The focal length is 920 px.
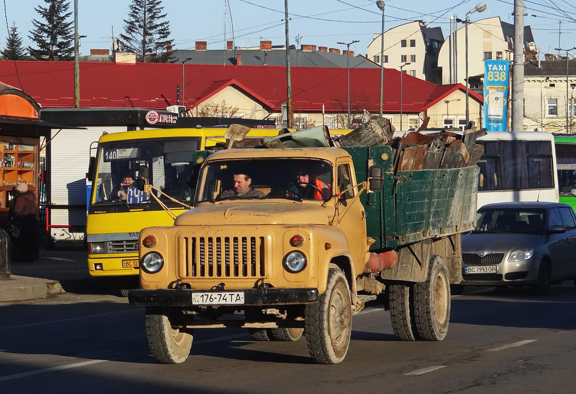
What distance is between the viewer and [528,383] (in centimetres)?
770

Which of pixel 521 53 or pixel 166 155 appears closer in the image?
pixel 166 155

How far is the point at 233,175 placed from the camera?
9180mm

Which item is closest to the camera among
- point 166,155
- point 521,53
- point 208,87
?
point 166,155

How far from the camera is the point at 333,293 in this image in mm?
8266

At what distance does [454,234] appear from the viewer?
1173 centimetres

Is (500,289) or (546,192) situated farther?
(546,192)

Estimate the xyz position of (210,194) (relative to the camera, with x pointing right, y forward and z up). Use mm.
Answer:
(-782, 9227, 27)

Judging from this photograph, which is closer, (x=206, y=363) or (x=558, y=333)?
(x=206, y=363)

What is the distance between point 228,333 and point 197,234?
3.73 meters

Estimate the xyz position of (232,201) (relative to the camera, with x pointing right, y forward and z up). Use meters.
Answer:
(-0.54, 8.94, -0.05)

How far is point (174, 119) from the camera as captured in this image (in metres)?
23.8

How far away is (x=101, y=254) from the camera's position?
15.8 m

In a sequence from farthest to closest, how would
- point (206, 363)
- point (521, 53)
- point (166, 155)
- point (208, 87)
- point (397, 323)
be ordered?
point (208, 87) > point (521, 53) > point (166, 155) > point (397, 323) > point (206, 363)

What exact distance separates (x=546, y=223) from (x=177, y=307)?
34.9 feet

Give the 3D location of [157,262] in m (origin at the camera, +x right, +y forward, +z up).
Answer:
(-1.17, 8.26, -0.59)

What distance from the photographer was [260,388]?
24.4ft

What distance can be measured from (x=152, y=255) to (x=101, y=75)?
67964 mm

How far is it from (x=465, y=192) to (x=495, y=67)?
18.6m

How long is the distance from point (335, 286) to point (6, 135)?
15638 mm

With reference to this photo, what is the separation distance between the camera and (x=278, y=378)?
7.90 metres

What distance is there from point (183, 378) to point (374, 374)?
5.50ft

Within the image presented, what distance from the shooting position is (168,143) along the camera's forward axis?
16031 mm
